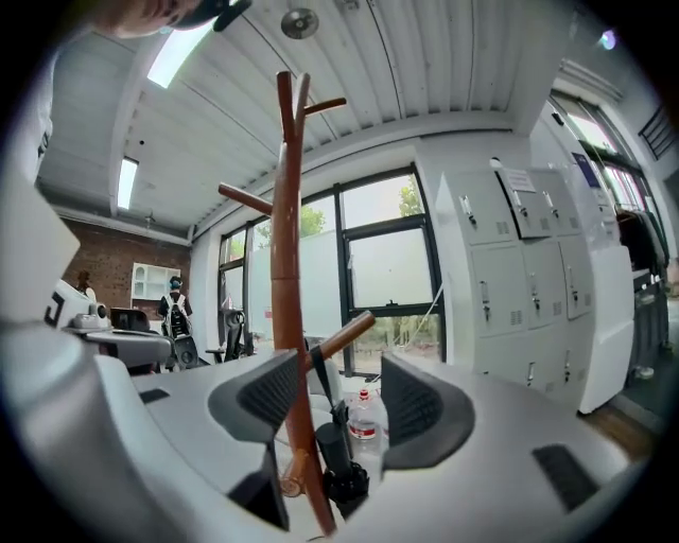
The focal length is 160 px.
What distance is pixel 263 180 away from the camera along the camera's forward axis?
190.0 centimetres

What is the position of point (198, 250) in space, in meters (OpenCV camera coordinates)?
(-3.052, -0.440, 2.738)

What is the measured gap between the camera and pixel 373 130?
4.373 feet

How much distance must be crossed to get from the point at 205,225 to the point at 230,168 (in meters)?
1.603

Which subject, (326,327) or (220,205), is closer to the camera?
(326,327)

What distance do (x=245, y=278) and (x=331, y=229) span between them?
5.321 feet

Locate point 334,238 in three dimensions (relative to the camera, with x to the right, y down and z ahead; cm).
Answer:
(-7.7, -38.3, 181.0)

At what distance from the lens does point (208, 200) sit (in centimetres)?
216.6

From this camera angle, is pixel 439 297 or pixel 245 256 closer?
pixel 439 297

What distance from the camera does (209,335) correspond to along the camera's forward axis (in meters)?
2.325

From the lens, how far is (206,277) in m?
2.456

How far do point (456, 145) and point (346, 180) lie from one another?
1.290 m

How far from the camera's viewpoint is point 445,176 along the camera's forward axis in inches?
28.85

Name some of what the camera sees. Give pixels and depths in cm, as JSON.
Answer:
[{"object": "low peg", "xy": [350, 331], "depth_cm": 16.0}]

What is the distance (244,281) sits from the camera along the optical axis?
233.0 cm

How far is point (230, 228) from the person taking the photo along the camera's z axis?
2.666 m

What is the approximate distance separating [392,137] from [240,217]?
251.4 cm

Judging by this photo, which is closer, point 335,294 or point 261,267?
point 335,294
